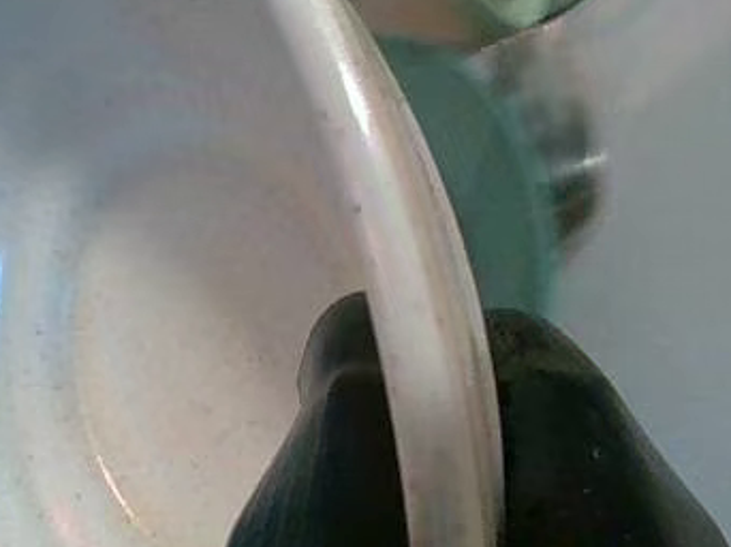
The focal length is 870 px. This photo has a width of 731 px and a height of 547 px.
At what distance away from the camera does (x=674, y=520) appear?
59mm

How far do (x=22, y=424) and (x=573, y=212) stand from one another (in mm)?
152

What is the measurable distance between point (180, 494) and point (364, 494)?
0.084m

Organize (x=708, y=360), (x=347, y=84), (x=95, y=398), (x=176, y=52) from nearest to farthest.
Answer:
1. (x=347, y=84)
2. (x=176, y=52)
3. (x=95, y=398)
4. (x=708, y=360)

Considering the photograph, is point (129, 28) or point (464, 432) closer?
point (464, 432)

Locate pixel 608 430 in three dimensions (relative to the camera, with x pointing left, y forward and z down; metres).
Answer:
(-0.018, 0.066, 0.012)

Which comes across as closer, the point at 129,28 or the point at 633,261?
the point at 129,28

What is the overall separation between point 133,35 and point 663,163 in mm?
157

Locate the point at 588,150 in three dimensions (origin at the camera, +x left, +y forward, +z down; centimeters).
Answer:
(-6.2, 24.2, -3.4)

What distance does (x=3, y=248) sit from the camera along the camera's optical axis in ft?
0.470

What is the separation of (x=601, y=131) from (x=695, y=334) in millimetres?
68

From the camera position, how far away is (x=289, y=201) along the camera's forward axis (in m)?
0.113

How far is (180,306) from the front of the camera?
131mm

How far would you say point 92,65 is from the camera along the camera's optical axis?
0.122 metres

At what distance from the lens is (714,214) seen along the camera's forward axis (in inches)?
8.37

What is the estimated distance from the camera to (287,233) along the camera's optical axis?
0.376 ft

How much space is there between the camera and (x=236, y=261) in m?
0.122

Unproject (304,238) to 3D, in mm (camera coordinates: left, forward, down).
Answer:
(8, 113, -5)

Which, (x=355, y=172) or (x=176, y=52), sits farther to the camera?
(x=176, y=52)

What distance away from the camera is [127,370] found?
0.457ft

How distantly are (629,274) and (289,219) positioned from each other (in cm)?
13.1

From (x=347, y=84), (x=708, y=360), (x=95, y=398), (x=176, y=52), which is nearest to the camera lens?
(x=347, y=84)
